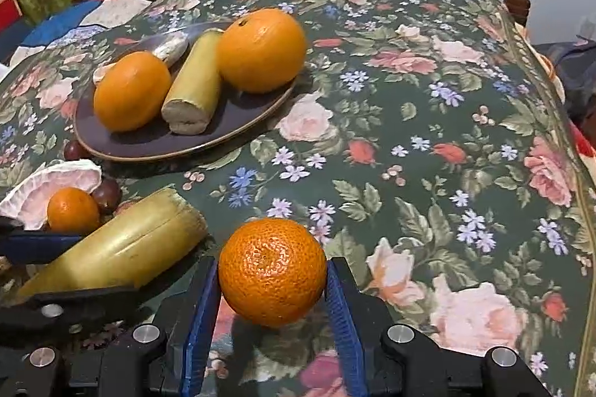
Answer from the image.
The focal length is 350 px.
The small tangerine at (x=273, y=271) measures 3 cm across.
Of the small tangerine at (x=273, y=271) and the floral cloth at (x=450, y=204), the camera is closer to the small tangerine.
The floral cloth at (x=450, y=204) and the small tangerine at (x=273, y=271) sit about 14 cm from each other.
